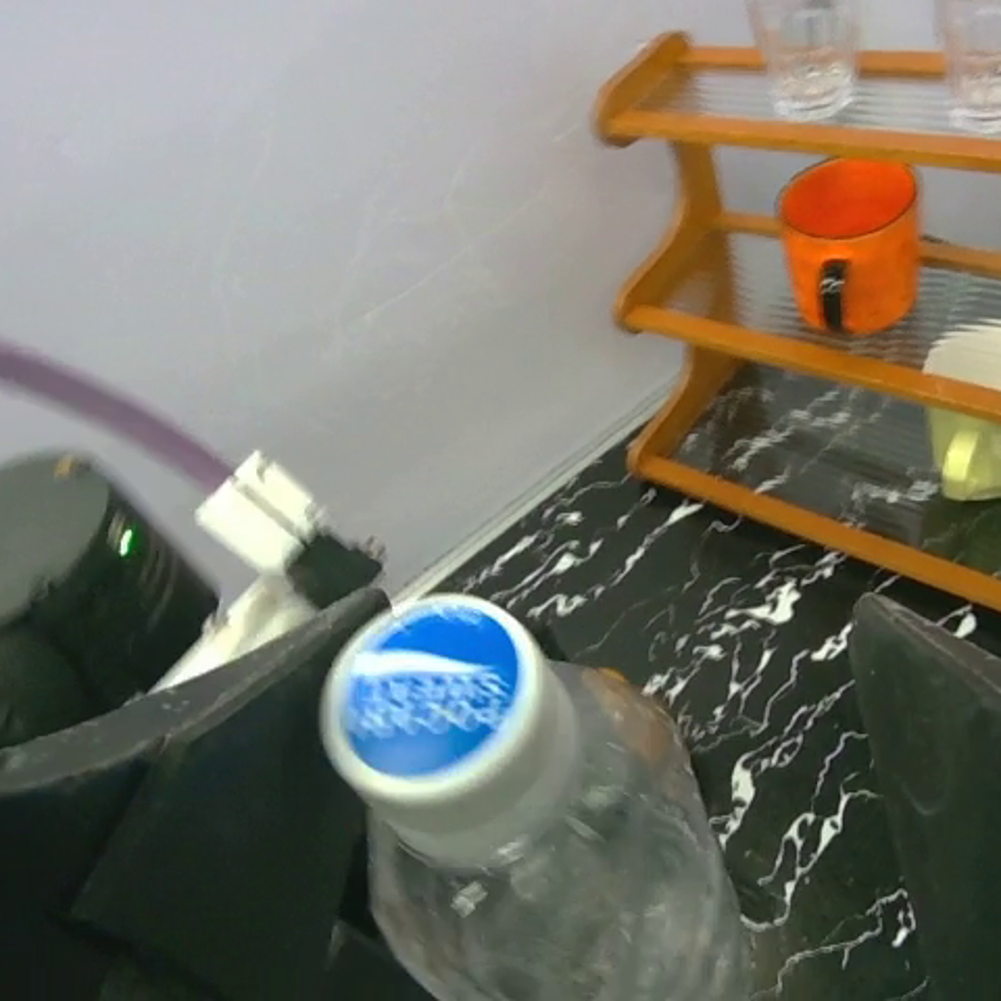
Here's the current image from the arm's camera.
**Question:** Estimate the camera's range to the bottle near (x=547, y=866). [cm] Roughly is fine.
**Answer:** 12 cm.

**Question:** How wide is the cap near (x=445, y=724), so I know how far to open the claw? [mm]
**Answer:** 34 mm.

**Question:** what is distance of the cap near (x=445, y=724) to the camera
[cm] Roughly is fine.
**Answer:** 10 cm.

